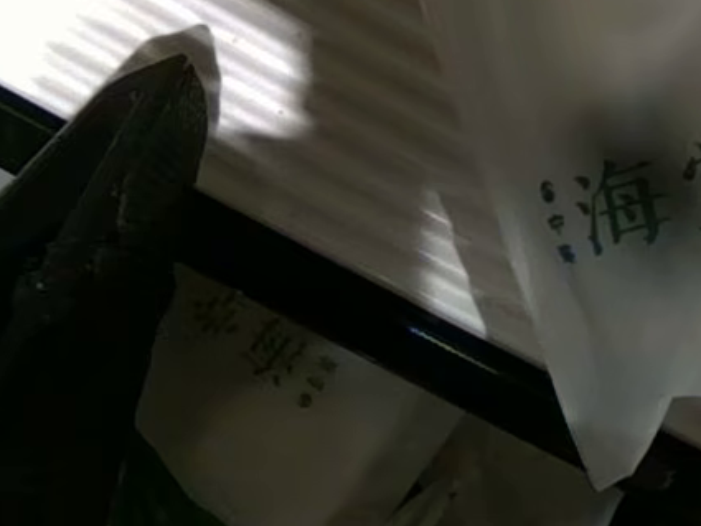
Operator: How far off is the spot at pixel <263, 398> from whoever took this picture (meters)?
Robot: 0.179 meters
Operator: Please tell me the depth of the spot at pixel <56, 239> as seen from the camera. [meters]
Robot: 0.092 meters
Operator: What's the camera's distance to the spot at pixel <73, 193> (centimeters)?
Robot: 9.6 centimeters
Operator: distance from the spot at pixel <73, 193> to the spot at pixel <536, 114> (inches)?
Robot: 2.1 inches
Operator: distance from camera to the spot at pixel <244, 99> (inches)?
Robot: 5.8 inches
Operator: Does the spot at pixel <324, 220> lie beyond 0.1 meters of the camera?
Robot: yes
